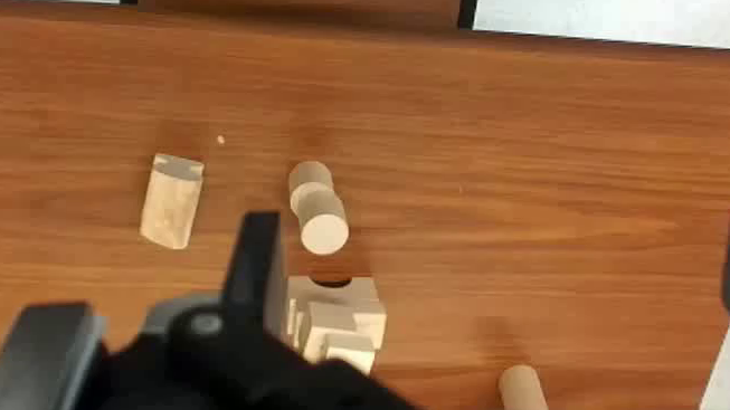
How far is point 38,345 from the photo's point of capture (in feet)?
0.345

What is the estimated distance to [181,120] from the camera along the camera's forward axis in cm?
52.2

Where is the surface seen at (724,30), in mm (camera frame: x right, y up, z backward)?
(595, 289, -1336)

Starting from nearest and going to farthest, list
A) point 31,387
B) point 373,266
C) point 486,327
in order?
point 31,387 → point 373,266 → point 486,327

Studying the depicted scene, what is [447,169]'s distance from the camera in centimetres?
56.0

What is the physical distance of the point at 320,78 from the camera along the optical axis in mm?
517

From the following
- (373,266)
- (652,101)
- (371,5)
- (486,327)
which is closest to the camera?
(652,101)

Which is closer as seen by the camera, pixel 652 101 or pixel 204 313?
pixel 204 313

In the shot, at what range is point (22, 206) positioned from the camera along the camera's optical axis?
0.541 metres

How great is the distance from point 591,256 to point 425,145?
0.161 m

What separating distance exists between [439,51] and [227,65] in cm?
13.4

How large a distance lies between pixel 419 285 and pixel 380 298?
3.0 cm

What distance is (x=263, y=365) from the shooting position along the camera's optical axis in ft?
0.334

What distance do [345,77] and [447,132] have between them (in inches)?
3.13

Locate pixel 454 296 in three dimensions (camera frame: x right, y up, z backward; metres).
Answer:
(0.066, -0.067, -0.614)

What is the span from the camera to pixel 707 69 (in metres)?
0.543

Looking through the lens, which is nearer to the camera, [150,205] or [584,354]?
[150,205]

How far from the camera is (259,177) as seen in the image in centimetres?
54.8

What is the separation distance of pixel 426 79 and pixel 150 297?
0.249 metres

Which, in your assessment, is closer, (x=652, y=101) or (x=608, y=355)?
(x=652, y=101)

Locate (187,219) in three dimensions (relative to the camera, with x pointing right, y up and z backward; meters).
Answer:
(-0.113, -0.009, -0.526)

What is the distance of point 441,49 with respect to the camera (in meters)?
0.517
